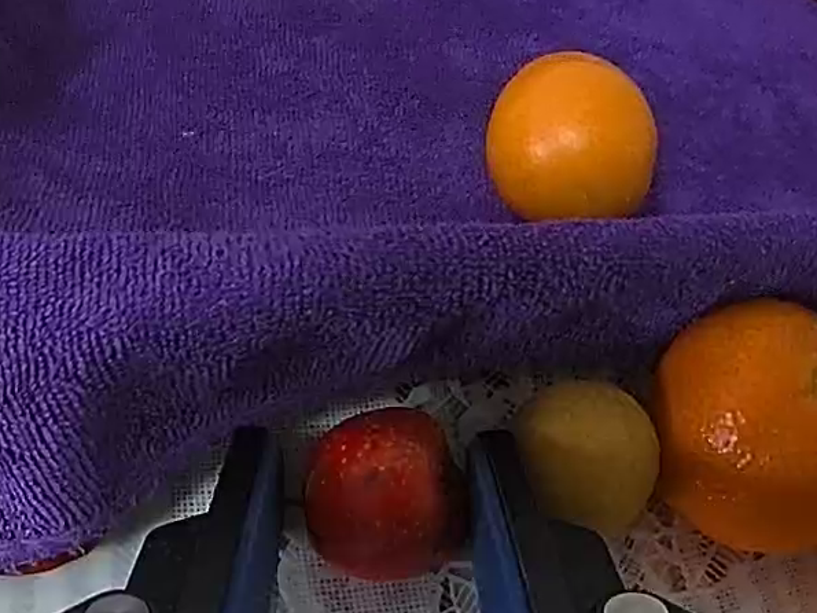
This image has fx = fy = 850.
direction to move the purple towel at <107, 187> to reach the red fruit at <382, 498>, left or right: right
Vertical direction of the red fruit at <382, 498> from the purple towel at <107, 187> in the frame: down
